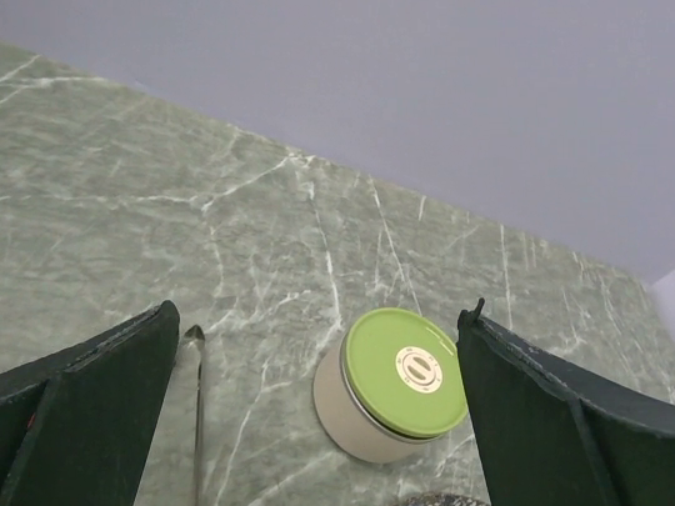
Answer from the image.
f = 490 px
Depth to point (x=18, y=357), please. Round it. Spell it out. thirty-four centimetres
Find the depth of point (x=236, y=262). Round it. Spell it out. forty-eight centimetres
Kindly provide the distance between point (x=85, y=359) and point (x=236, y=262). Round it. Spell it out. thirty-nine centimetres
